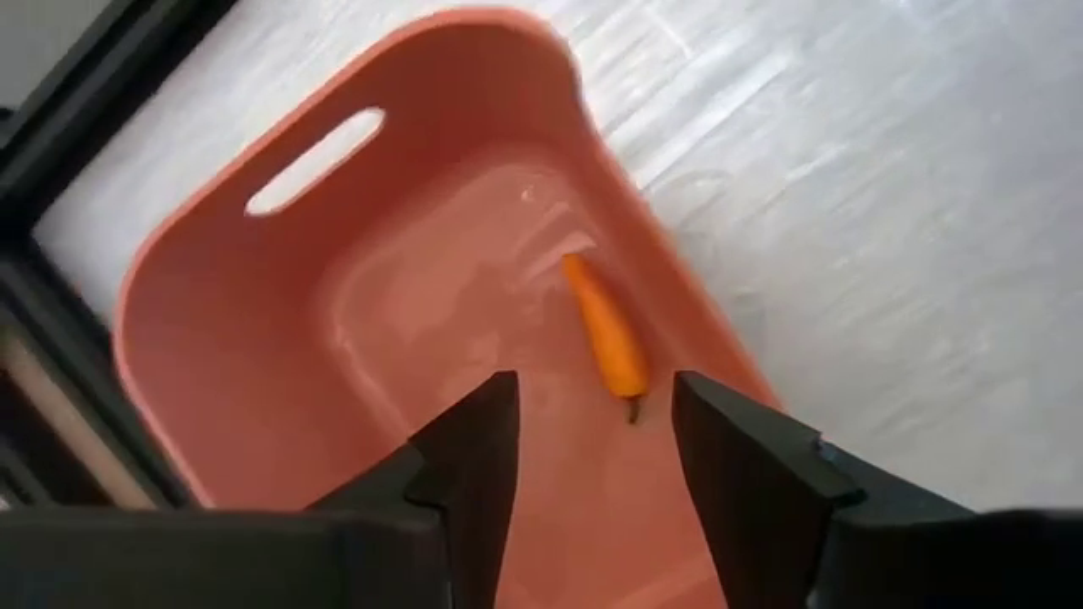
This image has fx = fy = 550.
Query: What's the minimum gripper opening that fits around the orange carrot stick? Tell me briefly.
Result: 0.015 m wide.
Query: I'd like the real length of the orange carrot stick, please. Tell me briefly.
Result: Roughly 0.059 m at its longest.
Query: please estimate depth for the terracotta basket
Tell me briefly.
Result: About 0.215 m from the camera.
